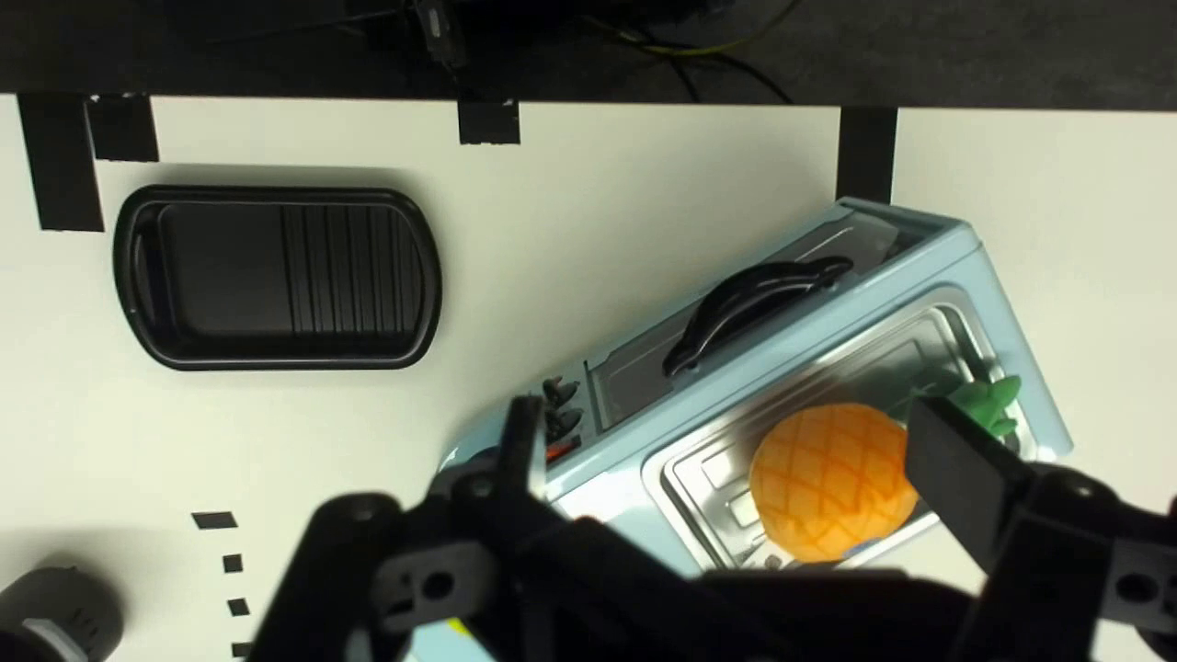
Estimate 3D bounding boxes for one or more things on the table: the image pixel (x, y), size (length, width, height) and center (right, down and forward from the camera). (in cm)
- black loaf pan: [207, 278], [25.3, 14.7, 2.5], [-25.1, -4.4, 56.3] cm

